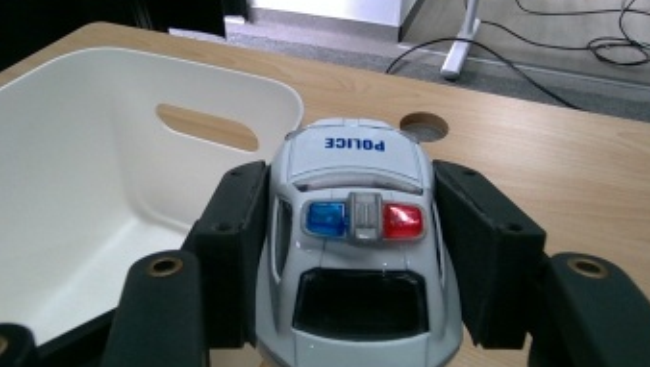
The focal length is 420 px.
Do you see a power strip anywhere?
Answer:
no
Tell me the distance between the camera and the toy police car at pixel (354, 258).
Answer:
Approximately 0.08 m.
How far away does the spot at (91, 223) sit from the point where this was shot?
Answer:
Estimated at 0.32 m.
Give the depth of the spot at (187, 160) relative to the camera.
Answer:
About 0.31 m.
